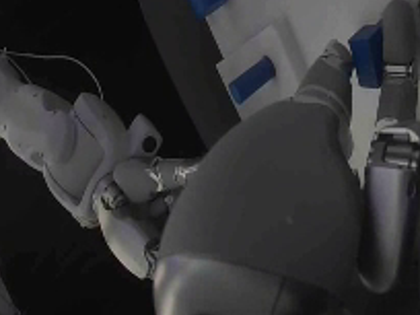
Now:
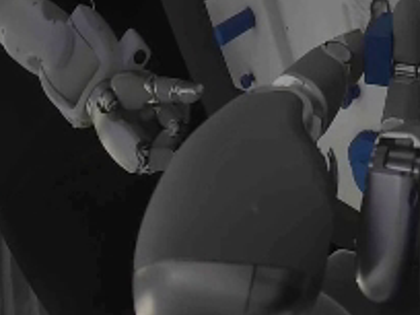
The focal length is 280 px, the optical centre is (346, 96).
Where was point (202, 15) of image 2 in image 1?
[214, 81]
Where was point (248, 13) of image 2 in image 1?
[265, 62]
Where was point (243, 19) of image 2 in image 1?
[261, 70]
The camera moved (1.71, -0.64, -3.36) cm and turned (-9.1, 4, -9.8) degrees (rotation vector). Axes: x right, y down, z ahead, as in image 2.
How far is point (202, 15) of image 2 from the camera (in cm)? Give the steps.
Match in image 1: (214, 81)
Lens distortion: too large to triangulate
Estimated depth ≈ 36.9 cm
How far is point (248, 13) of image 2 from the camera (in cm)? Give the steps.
Match in image 1: (265, 62)
Lens distortion: too large to triangulate
Estimated depth ≈ 22.5 cm
